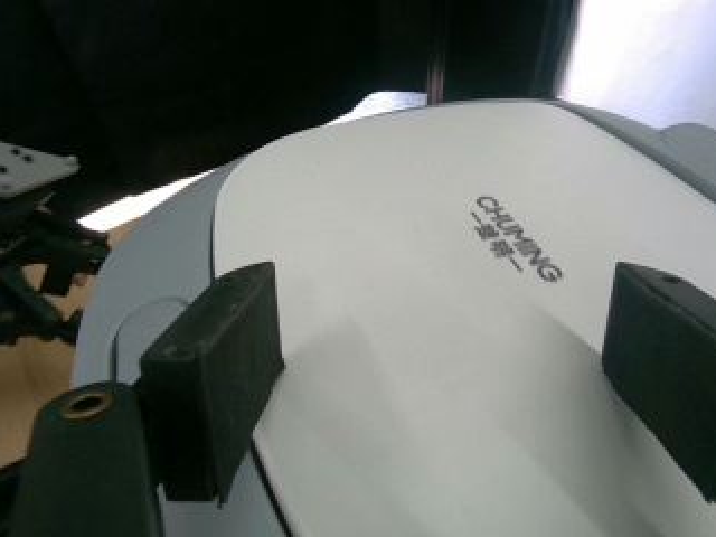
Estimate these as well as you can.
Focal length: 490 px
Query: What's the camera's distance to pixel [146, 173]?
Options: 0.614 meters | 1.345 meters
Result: 1.345 meters
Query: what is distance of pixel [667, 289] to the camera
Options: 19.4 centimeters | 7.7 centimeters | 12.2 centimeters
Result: 7.7 centimeters
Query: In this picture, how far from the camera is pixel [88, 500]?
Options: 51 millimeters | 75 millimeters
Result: 51 millimeters
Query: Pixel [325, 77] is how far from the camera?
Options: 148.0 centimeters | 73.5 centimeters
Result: 148.0 centimeters
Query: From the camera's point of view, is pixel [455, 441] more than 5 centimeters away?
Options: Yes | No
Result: Yes
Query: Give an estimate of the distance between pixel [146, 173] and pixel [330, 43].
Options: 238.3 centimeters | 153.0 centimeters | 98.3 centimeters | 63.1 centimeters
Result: 63.1 centimeters
